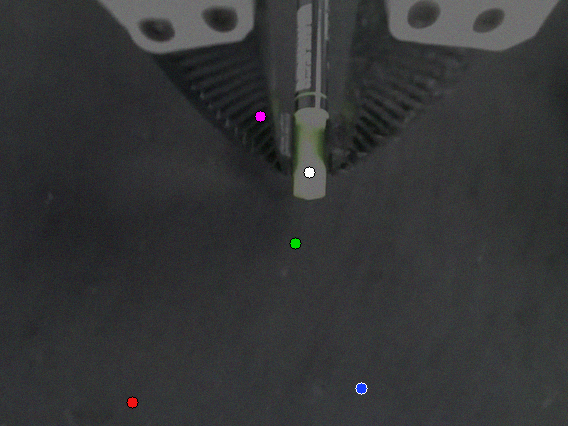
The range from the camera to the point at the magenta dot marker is 0.10 m.
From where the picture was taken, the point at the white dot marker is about 0.13 m away.
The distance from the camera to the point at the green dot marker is 0.13 m.
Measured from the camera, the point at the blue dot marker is 0.11 m away.
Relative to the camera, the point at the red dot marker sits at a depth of 0.10 m.
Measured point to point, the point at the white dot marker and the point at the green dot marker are 0.02 m apart.
